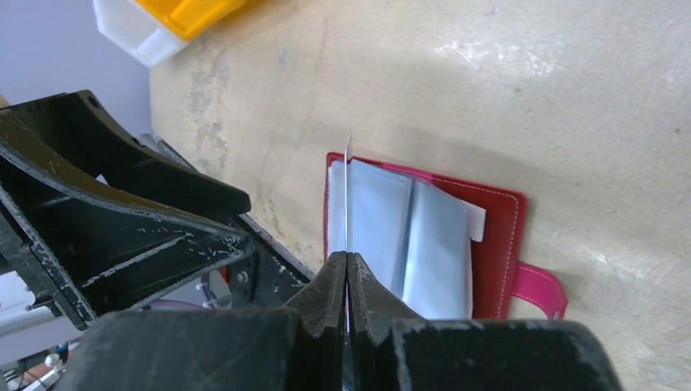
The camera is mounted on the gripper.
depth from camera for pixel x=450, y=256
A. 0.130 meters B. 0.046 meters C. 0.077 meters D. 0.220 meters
D. 0.220 meters
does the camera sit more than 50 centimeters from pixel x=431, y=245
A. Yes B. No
B. No
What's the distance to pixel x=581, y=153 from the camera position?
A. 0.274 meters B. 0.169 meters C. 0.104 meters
B. 0.169 meters
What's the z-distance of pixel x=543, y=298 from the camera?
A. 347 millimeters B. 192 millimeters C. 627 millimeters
B. 192 millimeters
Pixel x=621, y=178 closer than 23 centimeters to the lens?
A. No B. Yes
B. Yes
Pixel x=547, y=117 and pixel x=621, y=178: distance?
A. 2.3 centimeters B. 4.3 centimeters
B. 4.3 centimeters
